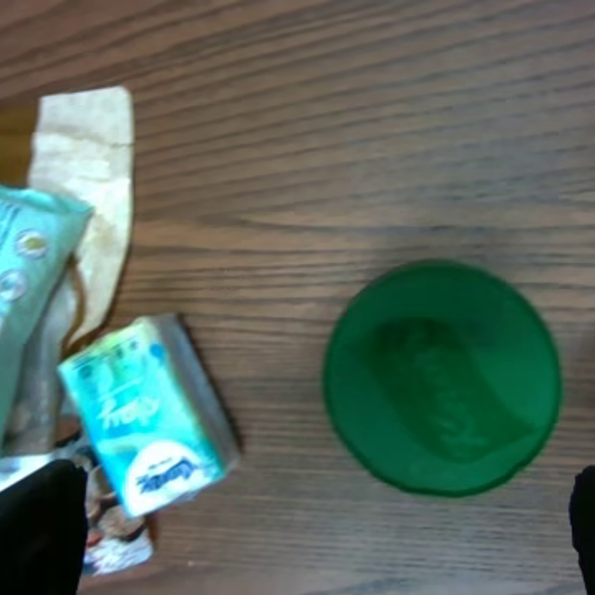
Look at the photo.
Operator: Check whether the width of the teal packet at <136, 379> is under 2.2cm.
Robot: no
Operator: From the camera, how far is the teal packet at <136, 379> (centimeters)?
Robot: 22.2
